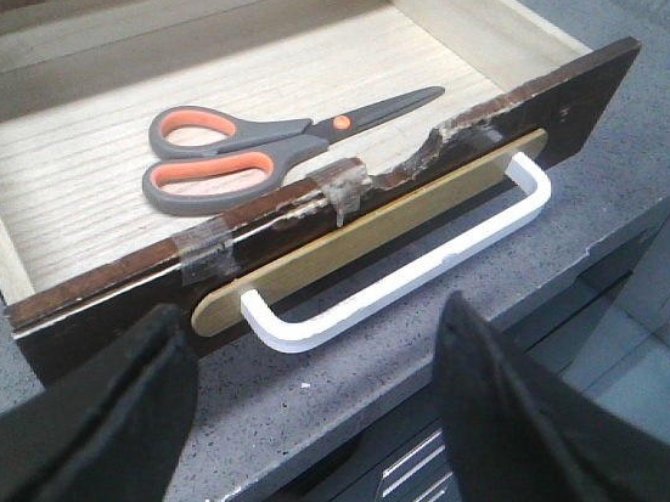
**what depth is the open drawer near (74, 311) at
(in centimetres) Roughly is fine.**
Approximately 19 cm.

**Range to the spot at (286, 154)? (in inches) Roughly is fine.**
Approximately 13 in.

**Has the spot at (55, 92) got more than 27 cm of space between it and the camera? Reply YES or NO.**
YES.

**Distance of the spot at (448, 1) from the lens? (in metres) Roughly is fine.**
Approximately 0.39 m.

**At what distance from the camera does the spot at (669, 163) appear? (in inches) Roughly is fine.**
Approximately 20 in.

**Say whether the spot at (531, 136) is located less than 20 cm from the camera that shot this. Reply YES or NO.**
NO.

